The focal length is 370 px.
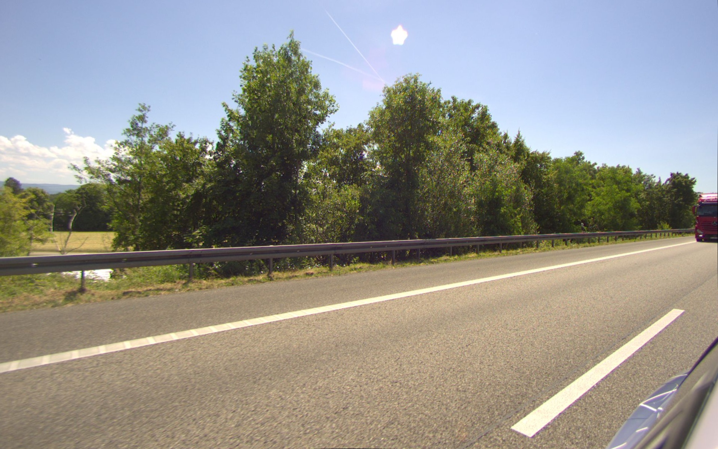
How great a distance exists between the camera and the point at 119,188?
16886 millimetres

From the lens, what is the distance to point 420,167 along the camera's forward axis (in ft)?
61.0

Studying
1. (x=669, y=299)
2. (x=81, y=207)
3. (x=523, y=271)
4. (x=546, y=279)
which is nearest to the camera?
(x=669, y=299)

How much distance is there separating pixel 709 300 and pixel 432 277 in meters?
5.30

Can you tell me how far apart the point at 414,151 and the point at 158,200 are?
12.2 metres

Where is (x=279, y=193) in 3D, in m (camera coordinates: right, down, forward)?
(-2.61, -0.90, 12.91)

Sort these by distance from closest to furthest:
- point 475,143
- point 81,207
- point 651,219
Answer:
1. point 81,207
2. point 475,143
3. point 651,219

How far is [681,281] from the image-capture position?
9.25 meters

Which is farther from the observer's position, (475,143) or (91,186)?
(475,143)

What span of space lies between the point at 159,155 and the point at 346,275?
34.2ft

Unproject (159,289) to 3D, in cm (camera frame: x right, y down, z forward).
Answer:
(-392, 133, 749)

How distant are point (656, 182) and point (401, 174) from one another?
5936 centimetres

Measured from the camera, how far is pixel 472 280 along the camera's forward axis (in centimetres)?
907

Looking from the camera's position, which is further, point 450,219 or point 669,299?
point 450,219

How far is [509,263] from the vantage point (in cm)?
1257

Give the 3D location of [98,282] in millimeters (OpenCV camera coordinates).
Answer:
(-6235, 1470, 9072)

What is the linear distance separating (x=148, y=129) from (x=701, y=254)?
2537cm

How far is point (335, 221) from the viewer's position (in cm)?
1444

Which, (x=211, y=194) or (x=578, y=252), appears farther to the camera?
(x=578, y=252)

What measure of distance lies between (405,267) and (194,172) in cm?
1218

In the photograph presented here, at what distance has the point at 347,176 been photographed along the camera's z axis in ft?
75.7

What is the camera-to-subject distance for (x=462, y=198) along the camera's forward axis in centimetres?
1998

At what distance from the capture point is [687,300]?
273 inches
